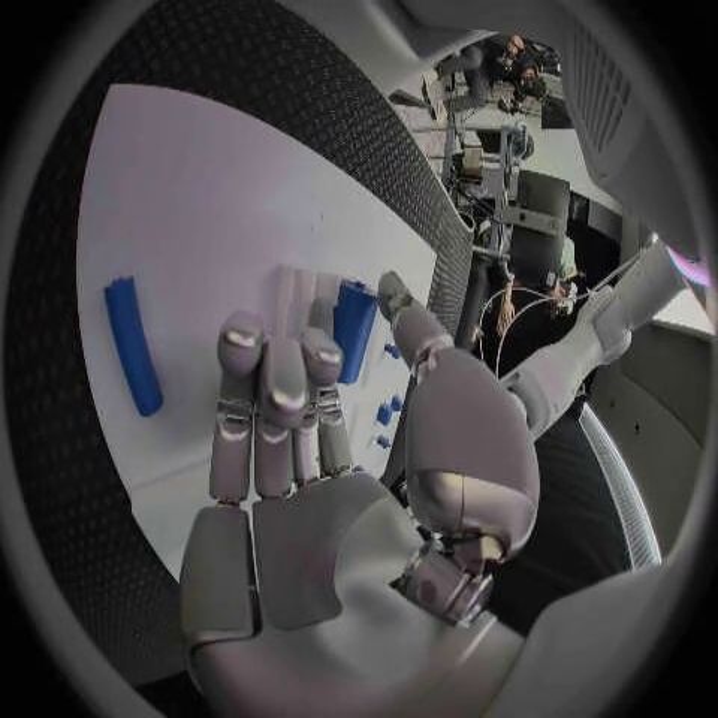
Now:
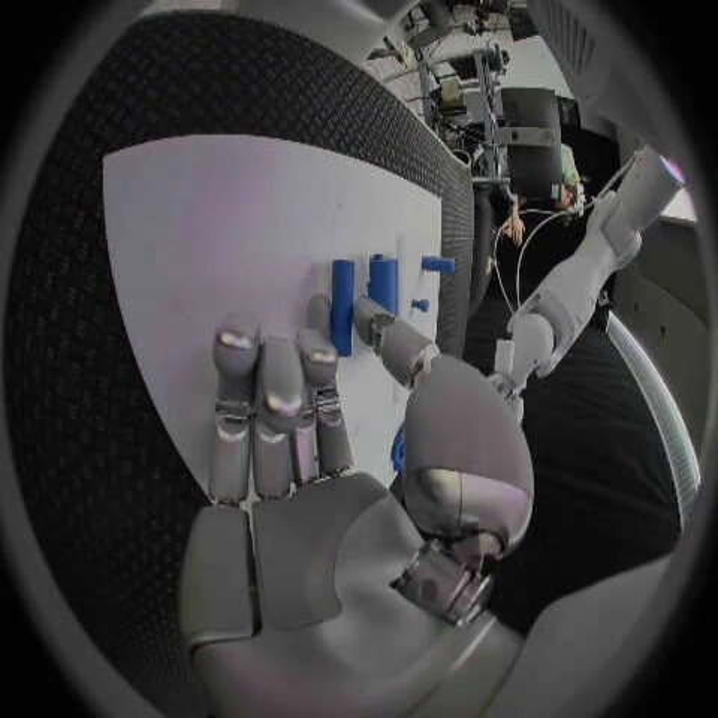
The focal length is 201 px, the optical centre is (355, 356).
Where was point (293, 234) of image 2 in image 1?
[262, 229]
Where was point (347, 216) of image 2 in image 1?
[328, 231]
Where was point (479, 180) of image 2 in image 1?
[480, 250]
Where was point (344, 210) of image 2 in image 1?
[326, 224]
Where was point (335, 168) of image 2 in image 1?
[327, 178]
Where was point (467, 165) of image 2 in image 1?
[470, 229]
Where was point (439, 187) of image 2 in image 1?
[437, 240]
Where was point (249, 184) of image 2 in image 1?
[228, 161]
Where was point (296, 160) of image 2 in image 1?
[286, 155]
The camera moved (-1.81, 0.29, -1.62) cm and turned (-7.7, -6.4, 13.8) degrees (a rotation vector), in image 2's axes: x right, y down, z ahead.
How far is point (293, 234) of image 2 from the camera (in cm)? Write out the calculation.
Match in image 1: (262, 229)
Lens distortion: too large to triangulate
Depth by eye ≈ 11.6 cm
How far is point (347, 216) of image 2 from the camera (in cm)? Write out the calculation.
Match in image 1: (328, 231)
Lens distortion: too large to triangulate
Depth by eye ≈ 14.7 cm
